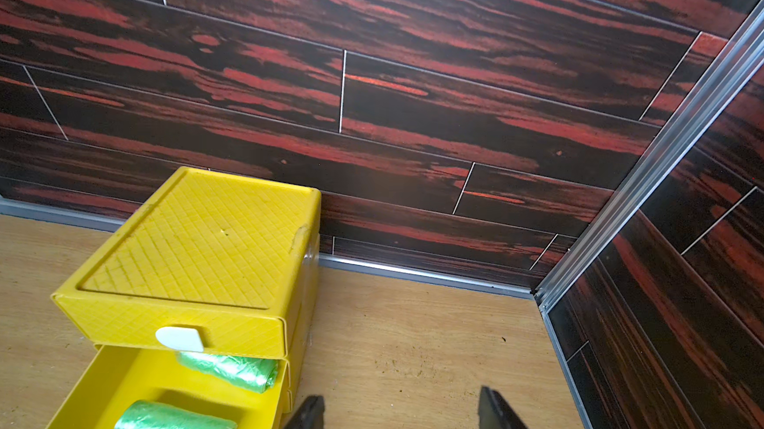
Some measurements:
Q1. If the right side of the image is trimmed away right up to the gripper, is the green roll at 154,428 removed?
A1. No

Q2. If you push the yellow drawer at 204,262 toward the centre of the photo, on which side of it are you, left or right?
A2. Left

